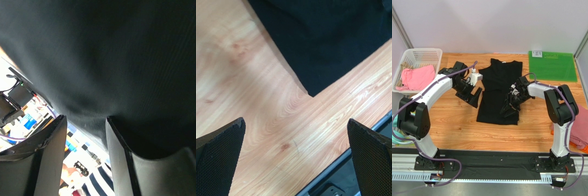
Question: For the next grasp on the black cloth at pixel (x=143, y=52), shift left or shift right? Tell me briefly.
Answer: My answer: right.

